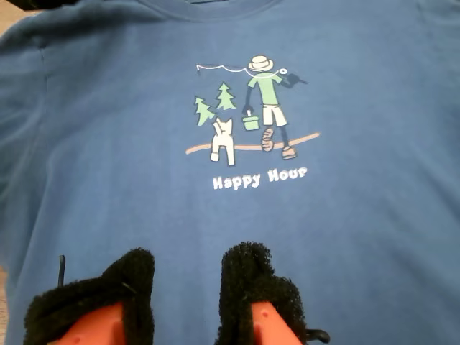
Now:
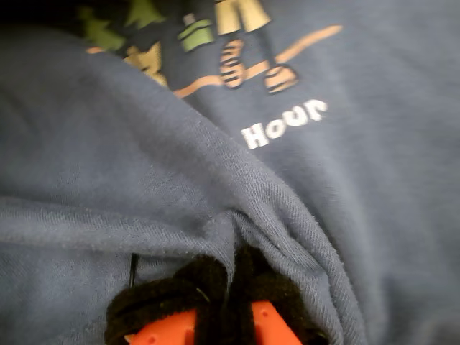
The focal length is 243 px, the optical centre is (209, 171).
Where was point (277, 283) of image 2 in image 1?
on the gripper
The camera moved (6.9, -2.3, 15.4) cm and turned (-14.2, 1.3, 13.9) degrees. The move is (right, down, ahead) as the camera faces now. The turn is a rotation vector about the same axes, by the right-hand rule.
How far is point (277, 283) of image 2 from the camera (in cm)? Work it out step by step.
Same point in image 1: it moves with the camera, so can't triangulate
Depth ≈ 8.6 cm
